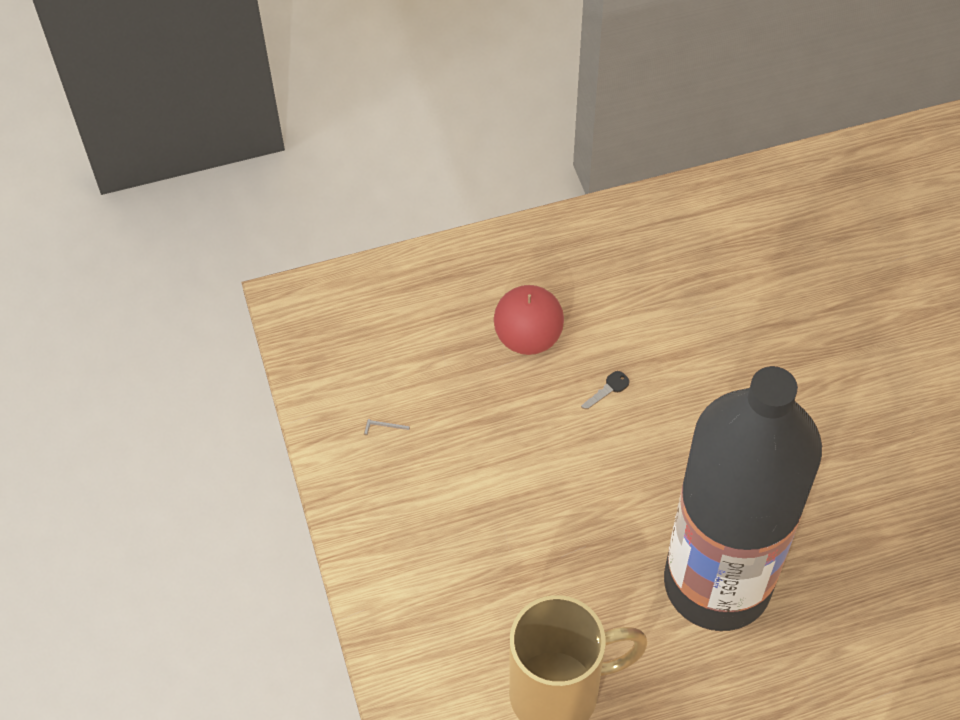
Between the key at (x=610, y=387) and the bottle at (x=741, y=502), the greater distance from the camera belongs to the key.
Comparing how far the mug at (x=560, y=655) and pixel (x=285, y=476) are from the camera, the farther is pixel (x=285, y=476).
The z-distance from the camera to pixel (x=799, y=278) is 1.45 meters.
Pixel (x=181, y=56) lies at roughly 2.46 meters from the camera.
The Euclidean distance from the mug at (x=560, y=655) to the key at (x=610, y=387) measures 0.25 meters.
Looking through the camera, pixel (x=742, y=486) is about 1.07 meters away.
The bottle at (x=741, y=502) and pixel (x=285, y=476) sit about 1.40 meters from each other.
